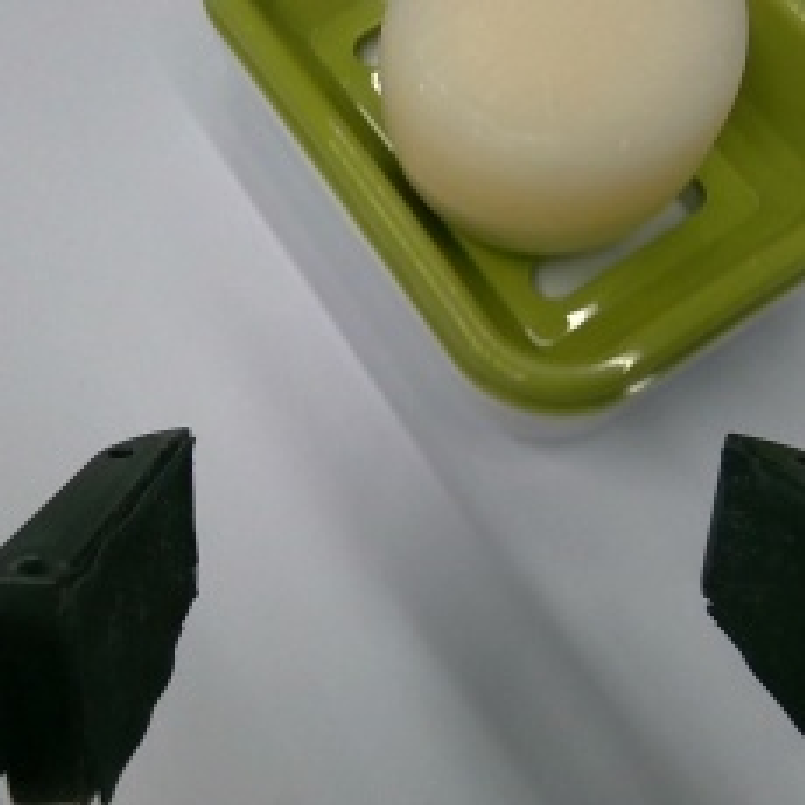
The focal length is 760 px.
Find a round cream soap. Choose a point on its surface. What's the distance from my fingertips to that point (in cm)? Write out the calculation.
Where the fingertips would meet: at (436, 464), depth ≈ 11.2 cm
Round cream soap: at (554, 96), depth ≈ 12.6 cm
Ahead = object depth − fingertip depth = 12.6 − 11.2 = 1.4 cm
Right of the fingertips ≈ 2.1 cm
Down from the fingertips ≈ -6.0 cm
Straight-line distance = √(ahead² + right² + down²) = √(1.4² + 2.1² + (-6.0)²) = 6.5 cm
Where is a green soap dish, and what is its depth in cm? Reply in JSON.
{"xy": [792, 197], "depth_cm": 15.6}
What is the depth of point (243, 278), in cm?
17.2
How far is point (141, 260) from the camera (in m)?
0.176
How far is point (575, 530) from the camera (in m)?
0.151
